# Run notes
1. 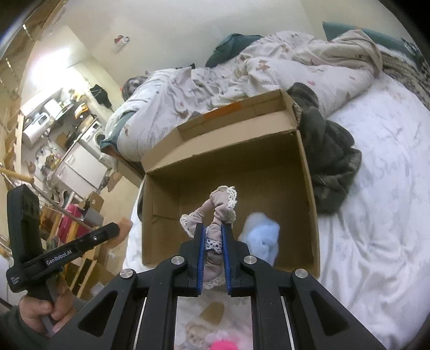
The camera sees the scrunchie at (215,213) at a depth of 0.13 meters.
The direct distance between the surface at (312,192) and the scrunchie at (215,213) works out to 0.11 meters.
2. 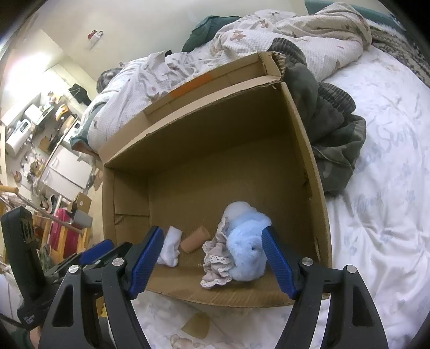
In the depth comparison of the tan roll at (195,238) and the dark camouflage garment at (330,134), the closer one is the dark camouflage garment.
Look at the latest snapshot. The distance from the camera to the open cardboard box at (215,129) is 0.19 meters.
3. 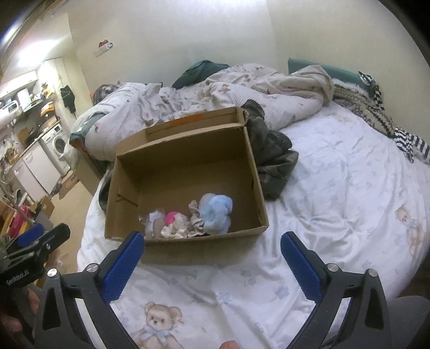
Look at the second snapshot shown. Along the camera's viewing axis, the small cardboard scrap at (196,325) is 0.18 meters out.
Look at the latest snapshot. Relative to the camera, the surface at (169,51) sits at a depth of 1.18 meters.
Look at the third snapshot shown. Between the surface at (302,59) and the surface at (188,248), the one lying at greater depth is the surface at (302,59).
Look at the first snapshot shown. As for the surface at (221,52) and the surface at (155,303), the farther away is the surface at (221,52).
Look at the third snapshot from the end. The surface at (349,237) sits 0.20 meters from the camera.
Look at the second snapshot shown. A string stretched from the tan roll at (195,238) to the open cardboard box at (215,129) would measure 0.16 meters.
